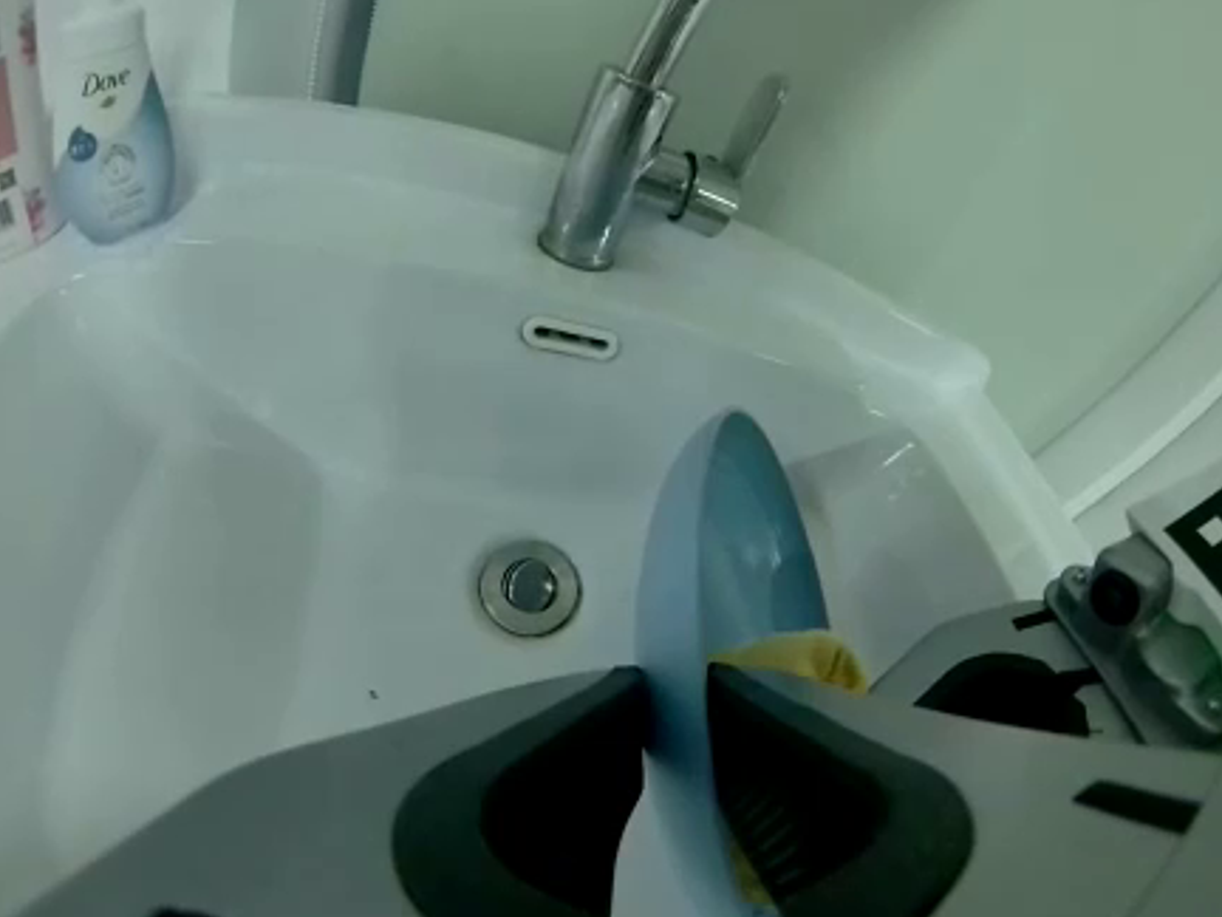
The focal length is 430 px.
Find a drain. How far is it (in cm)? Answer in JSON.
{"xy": [527, 578], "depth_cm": 25.5}
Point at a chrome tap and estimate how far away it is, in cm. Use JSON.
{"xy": [620, 165], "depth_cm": 19.8}
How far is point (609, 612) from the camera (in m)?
0.265
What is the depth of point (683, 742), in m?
0.096
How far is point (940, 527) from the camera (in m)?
0.307
